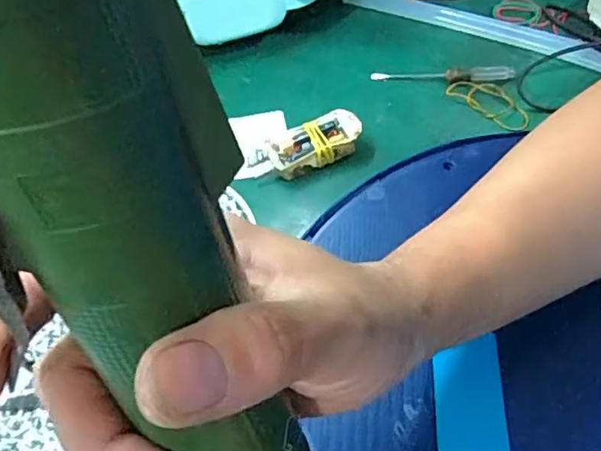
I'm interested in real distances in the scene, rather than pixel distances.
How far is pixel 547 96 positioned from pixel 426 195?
7.75 inches

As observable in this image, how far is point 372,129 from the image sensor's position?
1.604 ft

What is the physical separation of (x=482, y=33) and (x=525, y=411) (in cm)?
38.7

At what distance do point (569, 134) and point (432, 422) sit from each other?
15.1cm

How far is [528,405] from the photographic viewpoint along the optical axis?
0.907ft

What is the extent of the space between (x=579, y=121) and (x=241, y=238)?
181 mm

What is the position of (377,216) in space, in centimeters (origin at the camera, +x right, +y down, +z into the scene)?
(4.9, -0.6, 36.3)

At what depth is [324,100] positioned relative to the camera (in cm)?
52.3

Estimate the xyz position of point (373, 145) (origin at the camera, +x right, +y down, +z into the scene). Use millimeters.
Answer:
(61, -66, 479)

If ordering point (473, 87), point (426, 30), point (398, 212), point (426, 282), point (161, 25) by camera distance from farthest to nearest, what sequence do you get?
point (426, 30)
point (473, 87)
point (398, 212)
point (426, 282)
point (161, 25)

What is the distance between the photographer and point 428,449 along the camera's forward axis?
10.50 inches

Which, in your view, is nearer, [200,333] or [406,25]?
[200,333]

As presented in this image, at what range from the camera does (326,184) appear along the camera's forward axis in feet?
1.528

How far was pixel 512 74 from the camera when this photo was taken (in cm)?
49.5

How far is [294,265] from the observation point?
0.179m

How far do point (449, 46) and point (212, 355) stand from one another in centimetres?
48.0

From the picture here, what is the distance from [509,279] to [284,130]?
29.2cm

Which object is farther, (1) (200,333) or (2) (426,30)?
(2) (426,30)

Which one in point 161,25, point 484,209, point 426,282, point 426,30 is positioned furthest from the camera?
point 426,30

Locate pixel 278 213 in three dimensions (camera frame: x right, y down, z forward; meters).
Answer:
(-0.016, -0.009, 0.463)

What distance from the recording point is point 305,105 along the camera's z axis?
0.523 m

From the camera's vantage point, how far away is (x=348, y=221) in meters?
0.360

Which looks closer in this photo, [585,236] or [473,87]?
[585,236]
